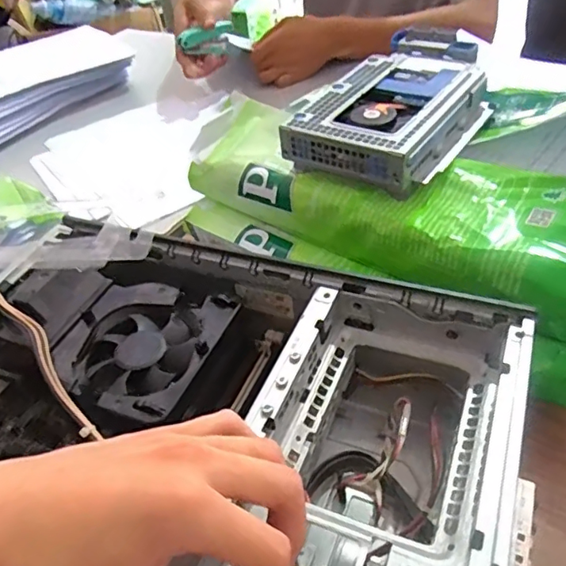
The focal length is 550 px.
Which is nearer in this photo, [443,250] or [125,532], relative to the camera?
[125,532]

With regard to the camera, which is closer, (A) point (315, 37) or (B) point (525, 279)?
(B) point (525, 279)

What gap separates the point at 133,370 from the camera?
0.365 meters

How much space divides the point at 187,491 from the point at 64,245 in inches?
11.74

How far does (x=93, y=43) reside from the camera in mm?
1148

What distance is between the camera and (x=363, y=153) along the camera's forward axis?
0.413 metres

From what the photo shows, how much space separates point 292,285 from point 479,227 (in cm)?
13.9

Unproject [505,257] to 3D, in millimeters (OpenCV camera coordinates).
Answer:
(147, -17, 363)

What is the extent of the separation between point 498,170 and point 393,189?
7.9 centimetres

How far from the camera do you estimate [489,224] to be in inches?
15.26

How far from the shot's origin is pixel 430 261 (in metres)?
0.396

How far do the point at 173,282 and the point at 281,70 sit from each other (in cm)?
58.6

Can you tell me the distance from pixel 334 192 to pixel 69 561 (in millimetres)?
322

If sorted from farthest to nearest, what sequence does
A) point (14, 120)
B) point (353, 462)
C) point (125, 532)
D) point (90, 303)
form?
1. point (14, 120)
2. point (90, 303)
3. point (353, 462)
4. point (125, 532)

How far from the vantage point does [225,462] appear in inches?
8.72

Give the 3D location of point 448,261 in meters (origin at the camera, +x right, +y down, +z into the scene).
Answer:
(0.116, -0.015, 0.387)

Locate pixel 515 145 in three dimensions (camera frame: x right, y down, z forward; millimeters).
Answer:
(195, -115, 462)

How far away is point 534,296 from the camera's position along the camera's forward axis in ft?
1.154

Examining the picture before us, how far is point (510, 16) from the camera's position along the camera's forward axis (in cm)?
150.5

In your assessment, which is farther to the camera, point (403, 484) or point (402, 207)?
point (402, 207)

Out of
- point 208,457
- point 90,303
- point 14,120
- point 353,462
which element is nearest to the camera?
point 208,457

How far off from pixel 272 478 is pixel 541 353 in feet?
0.753

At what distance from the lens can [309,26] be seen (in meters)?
0.874
